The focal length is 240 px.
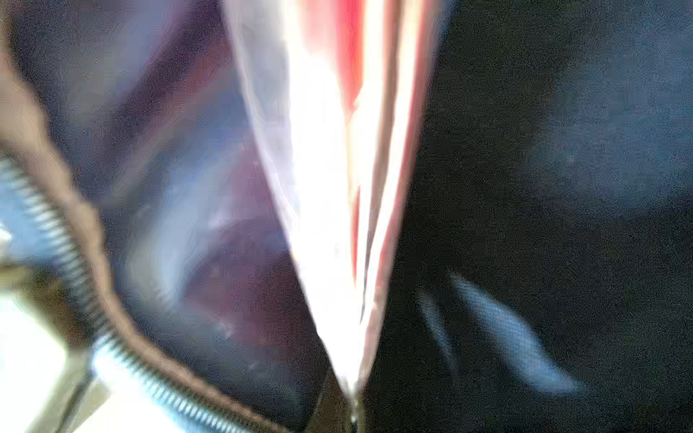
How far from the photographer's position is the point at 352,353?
0.083m

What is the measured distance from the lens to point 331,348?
8.6 centimetres

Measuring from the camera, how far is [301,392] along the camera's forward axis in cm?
7.3

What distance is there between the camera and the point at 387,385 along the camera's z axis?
0.124 metres

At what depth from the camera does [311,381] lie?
0.239ft

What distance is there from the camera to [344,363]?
0.078 meters
